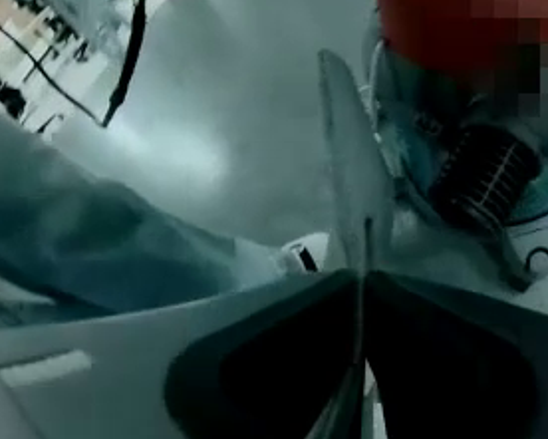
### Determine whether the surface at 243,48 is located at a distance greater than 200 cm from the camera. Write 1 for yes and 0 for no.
0

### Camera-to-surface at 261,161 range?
I'd estimate 80.3 cm.

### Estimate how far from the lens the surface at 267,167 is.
It's roughly 78.5 cm from the lens.

